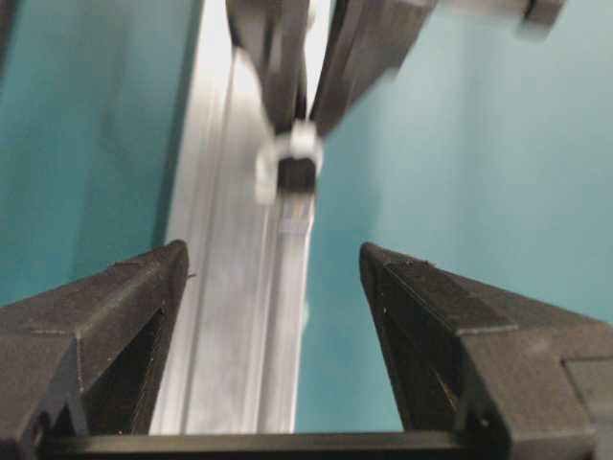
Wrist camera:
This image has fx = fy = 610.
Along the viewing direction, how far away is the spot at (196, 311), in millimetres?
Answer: 240 millimetres
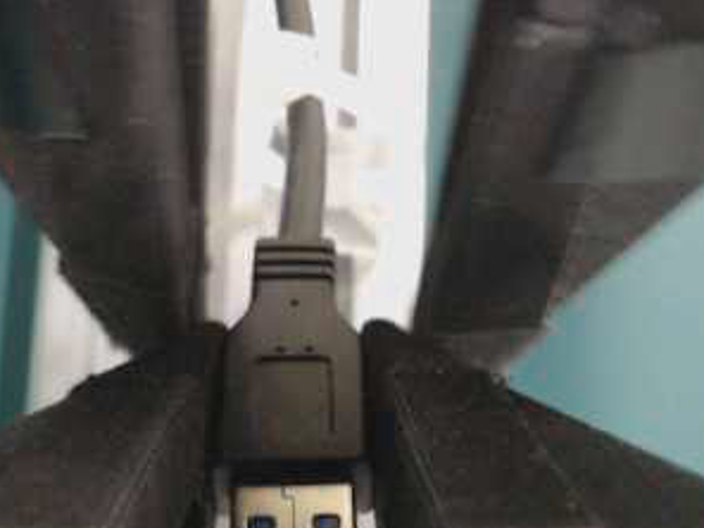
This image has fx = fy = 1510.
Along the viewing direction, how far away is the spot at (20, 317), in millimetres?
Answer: 257 millimetres
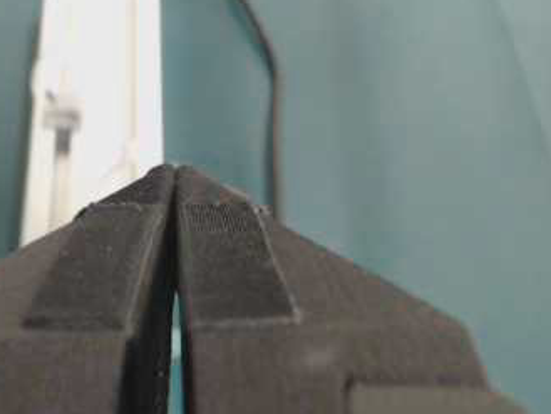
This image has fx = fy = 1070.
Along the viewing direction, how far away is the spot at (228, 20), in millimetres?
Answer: 580 millimetres
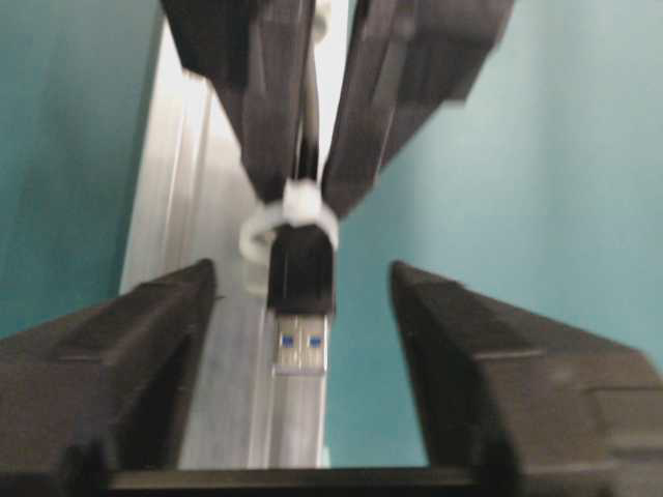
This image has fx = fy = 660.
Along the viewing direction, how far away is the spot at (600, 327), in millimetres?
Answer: 220 millimetres
